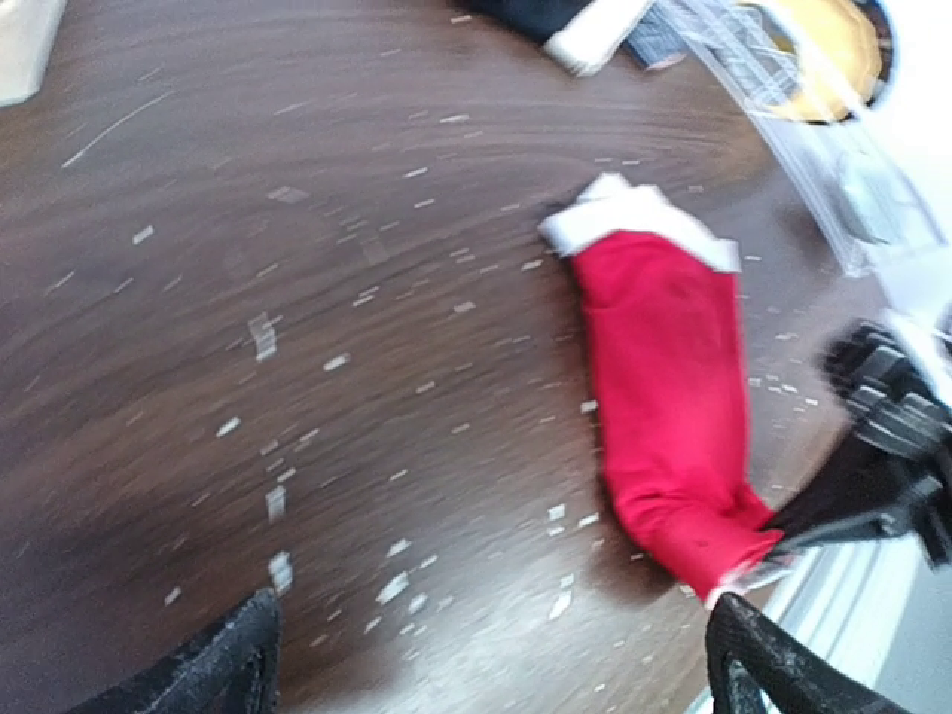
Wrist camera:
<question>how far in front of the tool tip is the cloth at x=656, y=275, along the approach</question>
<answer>6.3 in</answer>
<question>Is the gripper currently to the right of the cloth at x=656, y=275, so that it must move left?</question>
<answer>Nope</answer>
